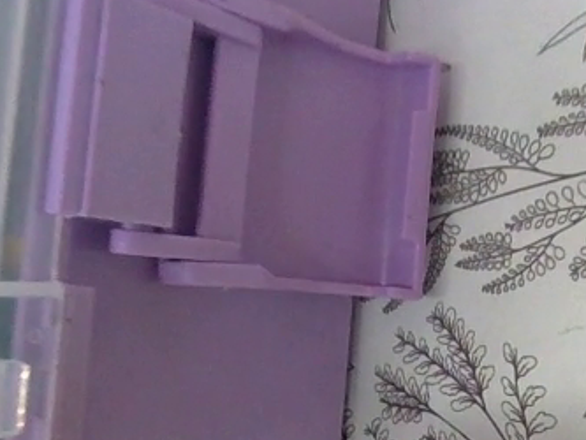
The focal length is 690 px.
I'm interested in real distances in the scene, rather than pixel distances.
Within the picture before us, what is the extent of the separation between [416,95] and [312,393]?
6.4 cm

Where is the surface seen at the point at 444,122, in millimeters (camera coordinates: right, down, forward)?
(31, -20, 140)

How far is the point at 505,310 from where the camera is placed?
123 mm

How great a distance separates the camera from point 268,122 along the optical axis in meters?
0.124

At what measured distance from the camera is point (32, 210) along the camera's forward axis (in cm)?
9.9

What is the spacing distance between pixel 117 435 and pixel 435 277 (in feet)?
0.215

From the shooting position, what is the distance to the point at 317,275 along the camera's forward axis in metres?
0.130

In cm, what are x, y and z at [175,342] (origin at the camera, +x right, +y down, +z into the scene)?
(-1.9, 2.0, 11.7)

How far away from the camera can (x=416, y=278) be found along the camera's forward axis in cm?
13.2

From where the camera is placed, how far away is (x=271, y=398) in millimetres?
133

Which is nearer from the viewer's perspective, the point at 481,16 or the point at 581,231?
the point at 581,231

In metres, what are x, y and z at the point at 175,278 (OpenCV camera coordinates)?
(-0.018, 0.009, 0.110)

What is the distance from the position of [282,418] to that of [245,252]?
36mm

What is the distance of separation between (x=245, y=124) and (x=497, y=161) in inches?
1.91

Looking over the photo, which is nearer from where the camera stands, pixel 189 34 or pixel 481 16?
pixel 189 34

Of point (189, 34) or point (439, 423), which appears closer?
point (189, 34)

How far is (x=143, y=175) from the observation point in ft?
0.335

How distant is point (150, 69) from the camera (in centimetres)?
10.2

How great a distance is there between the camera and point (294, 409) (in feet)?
0.449

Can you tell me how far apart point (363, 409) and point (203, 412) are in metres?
0.040
